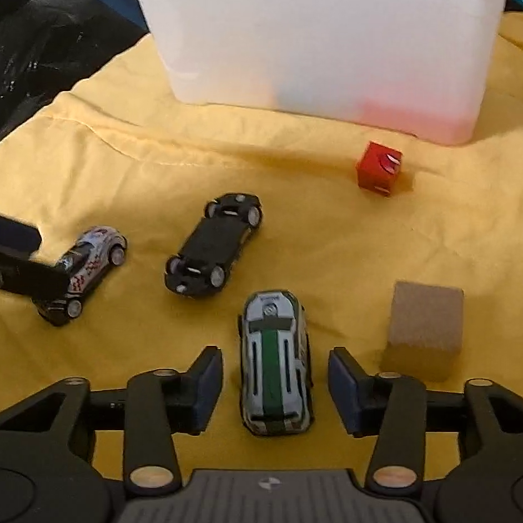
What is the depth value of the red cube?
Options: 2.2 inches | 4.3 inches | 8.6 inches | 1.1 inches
8.6 inches
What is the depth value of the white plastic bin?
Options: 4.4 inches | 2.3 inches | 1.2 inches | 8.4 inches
8.4 inches
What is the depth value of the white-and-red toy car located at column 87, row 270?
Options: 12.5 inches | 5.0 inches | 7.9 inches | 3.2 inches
7.9 inches
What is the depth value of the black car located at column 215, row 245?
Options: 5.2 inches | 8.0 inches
8.0 inches
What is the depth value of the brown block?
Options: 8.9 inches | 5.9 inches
5.9 inches
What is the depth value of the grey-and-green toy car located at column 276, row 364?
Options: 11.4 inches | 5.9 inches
5.9 inches
